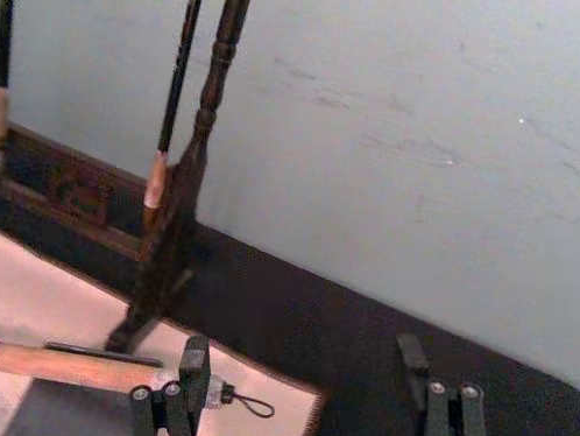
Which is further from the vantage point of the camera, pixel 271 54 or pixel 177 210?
pixel 271 54

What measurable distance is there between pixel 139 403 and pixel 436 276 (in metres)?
0.360

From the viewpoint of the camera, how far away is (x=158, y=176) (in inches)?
11.07

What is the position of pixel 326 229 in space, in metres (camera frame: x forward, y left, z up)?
(0.456, -0.036, -0.011)

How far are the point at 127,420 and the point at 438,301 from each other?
0.322 m

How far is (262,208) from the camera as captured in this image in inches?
18.43

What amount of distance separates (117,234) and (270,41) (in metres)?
0.216

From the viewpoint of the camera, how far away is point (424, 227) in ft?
1.402

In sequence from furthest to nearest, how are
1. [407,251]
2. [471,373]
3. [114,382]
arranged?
[407,251] → [471,373] → [114,382]

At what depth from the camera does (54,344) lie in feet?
0.768

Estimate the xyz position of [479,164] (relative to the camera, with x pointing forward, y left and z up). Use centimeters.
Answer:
(39.4, -16.2, 4.6)

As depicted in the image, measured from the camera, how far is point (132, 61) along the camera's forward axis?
17.76 inches

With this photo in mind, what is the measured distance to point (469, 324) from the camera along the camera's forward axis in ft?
1.475

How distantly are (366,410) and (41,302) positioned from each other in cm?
24.4

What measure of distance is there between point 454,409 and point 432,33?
31.5cm

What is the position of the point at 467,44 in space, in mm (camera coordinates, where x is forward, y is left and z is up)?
(362, -141, 138)

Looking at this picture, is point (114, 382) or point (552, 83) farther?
point (552, 83)

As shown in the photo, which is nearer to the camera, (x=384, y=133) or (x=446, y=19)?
(x=446, y=19)

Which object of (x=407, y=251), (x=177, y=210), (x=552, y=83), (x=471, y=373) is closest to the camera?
(x=177, y=210)

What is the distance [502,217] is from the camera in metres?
0.404

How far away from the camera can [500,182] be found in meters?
0.394

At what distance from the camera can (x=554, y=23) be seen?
340mm

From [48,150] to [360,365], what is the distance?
11.14 inches
